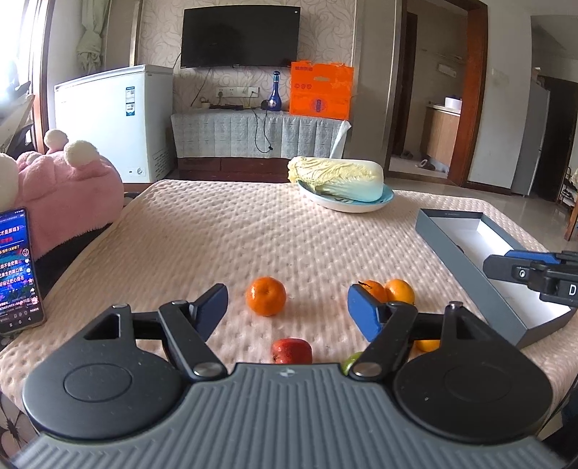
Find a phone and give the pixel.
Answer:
(18, 269)

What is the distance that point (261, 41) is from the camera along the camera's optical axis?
5.588ft

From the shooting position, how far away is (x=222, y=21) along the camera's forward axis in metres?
1.59

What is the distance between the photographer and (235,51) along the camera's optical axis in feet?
5.68

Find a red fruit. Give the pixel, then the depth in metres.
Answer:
(292,351), 0.199 metres

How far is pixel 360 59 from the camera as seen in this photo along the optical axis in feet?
5.98

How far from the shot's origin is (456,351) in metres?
0.06

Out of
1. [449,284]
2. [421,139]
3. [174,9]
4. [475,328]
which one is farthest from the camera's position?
[421,139]

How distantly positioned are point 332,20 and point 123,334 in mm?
2374

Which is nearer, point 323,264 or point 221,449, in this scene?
point 221,449

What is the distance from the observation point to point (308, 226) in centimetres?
44.8

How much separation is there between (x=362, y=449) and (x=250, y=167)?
6.154 feet

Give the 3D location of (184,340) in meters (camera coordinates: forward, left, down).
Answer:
(0.072, 0.031, 0.034)

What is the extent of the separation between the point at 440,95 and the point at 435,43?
77.5 cm

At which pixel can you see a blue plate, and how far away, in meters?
[387, 197], 0.534 meters

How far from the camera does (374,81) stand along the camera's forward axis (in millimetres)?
1909

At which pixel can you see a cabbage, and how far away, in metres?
(338, 178), 0.513 metres

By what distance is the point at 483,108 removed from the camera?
6.489ft

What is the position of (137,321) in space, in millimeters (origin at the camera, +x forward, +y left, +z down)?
(84, 56, 35)

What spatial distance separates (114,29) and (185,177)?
1630mm

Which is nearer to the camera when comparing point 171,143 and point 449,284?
point 449,284

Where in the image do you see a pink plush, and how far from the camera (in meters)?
(69, 191), 0.293 meters

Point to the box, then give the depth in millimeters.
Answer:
(466, 267), 306 millimeters
